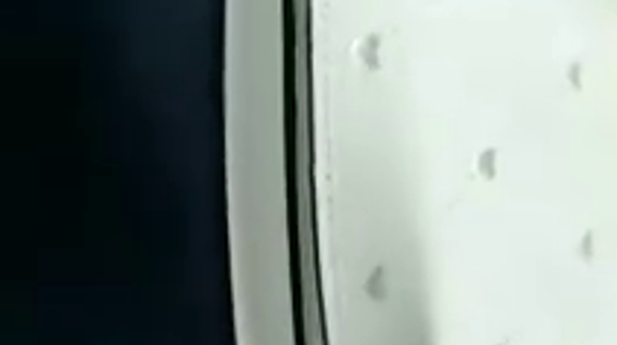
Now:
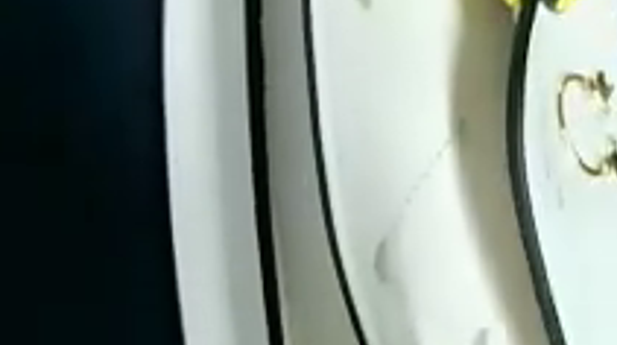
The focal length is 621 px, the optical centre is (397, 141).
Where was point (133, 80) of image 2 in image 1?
[187, 96]
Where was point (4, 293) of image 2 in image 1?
[76, 287]
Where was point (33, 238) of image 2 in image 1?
[102, 238]
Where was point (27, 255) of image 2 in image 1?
[97, 253]
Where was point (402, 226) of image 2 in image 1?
[426, 231]
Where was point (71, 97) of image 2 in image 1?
[133, 113]
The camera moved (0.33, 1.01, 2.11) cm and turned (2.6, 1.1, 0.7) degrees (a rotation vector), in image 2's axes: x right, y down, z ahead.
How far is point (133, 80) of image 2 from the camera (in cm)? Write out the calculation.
Same point in image 1: (187, 96)
Lens distortion: too large to triangulate
Depth by eye ≈ 13.4 cm
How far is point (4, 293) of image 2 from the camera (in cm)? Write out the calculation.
Same point in image 1: (76, 287)
Lens distortion: too large to triangulate
Depth by eye ≈ 11.0 cm
